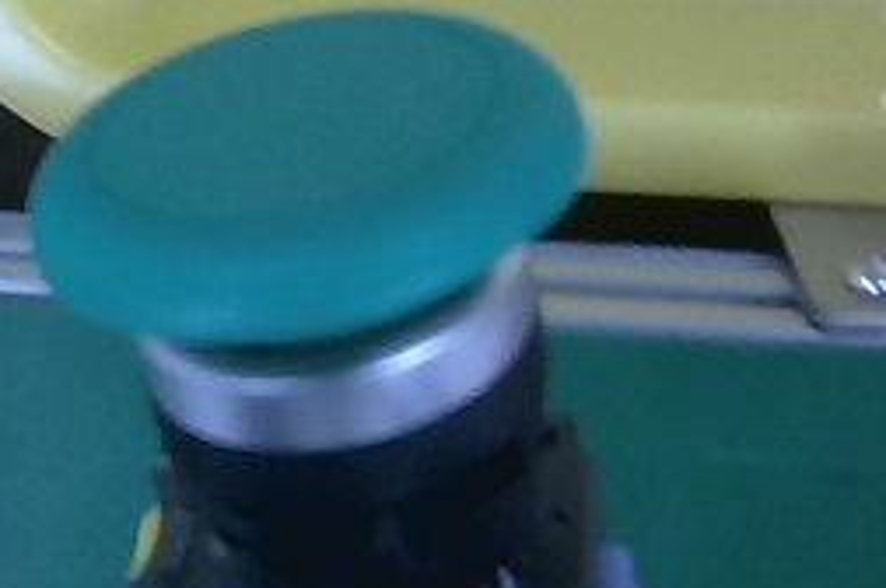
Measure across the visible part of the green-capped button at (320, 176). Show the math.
Physical size ≈ 3.8 cm
Endpoints: (35, 240), (578, 119)
Size in the image = √((578 - 35)² + (240 - 119)²) = 556 px
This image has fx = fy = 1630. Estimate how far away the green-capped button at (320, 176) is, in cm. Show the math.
Distance = focal length · physical size / size in the image = 1630 · 3.8 / 556 = 11.1 cm
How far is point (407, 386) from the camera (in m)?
0.103
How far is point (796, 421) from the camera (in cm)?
21.4
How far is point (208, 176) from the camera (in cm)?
10.9
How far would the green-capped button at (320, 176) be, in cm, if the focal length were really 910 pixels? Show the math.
Distance = focal length · physical size / size in the image = 910 · 3.8 / 556 = 6.2 cm
